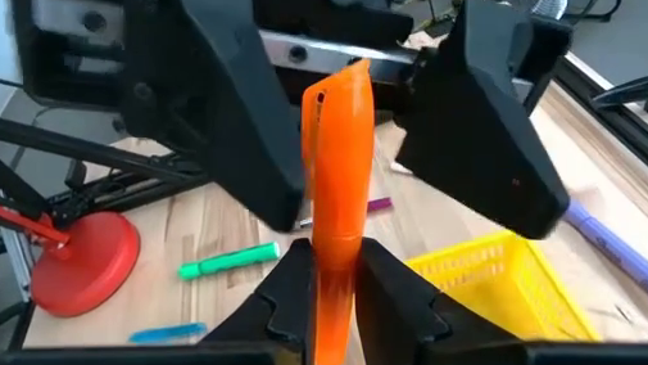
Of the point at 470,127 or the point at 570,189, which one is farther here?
the point at 570,189

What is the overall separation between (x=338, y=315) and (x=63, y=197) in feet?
2.053

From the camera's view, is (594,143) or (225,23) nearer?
(225,23)

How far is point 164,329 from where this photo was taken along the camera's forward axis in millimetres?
435

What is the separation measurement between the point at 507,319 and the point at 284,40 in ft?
1.073

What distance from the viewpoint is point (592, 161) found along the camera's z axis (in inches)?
17.58

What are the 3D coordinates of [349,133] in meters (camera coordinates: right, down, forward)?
(0.005, -0.010, 0.084)

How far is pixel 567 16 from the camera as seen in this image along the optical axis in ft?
6.473

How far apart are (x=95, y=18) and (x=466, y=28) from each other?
0.107 m

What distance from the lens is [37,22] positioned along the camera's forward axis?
11.1cm

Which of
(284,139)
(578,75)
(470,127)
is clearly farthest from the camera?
(578,75)

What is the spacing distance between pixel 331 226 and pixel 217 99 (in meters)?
0.037

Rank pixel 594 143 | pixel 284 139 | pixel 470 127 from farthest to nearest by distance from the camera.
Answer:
pixel 594 143 → pixel 470 127 → pixel 284 139

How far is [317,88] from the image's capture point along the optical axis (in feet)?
0.281

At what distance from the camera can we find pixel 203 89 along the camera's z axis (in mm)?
93

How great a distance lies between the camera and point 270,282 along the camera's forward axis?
7.8cm

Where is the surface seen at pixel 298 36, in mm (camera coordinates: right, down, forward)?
(-9, -47, 135)

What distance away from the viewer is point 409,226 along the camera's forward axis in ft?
1.479

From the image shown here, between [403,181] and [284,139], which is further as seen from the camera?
[403,181]

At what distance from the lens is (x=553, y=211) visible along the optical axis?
0.086m

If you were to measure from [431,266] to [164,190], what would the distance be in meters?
0.392

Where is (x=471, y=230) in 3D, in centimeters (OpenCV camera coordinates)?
(14.8, 4.9, 42.9)

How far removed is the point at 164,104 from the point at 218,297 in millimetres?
376
